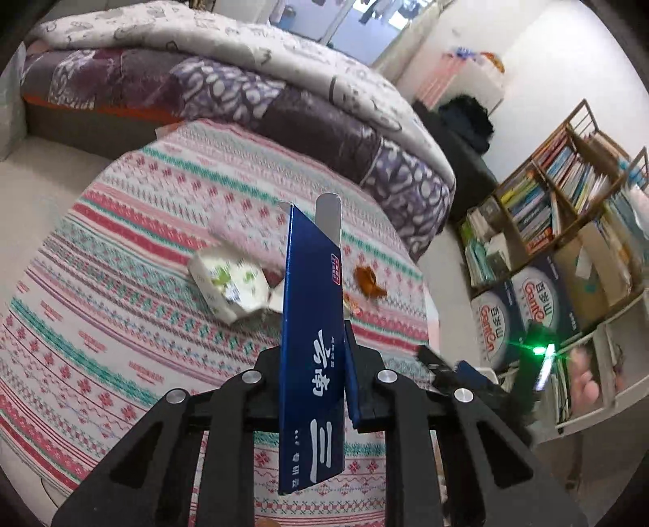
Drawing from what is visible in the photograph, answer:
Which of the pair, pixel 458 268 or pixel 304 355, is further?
pixel 458 268

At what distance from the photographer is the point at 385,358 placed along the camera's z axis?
0.34 metres

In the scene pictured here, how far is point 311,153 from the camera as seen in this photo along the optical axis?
0.51m

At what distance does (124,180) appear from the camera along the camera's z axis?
0.27 meters

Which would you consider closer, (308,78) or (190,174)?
(190,174)

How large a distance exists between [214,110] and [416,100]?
231.1 cm

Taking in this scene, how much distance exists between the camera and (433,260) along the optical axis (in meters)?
1.06

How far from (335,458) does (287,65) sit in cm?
68.9

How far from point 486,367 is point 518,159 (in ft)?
4.58

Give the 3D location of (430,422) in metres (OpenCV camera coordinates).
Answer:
(0.035, 0.048, 0.062)

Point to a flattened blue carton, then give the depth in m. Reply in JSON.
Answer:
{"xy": [310, 345], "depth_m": 0.084}

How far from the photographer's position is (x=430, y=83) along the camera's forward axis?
162.9 cm

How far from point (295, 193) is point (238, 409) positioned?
390 mm

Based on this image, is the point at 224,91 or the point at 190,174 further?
the point at 224,91

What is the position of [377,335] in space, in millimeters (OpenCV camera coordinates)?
(85, 97, 350)

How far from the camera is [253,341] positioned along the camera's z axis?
266 mm

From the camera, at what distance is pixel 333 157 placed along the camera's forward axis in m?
0.51

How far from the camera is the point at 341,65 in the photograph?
34.69 inches
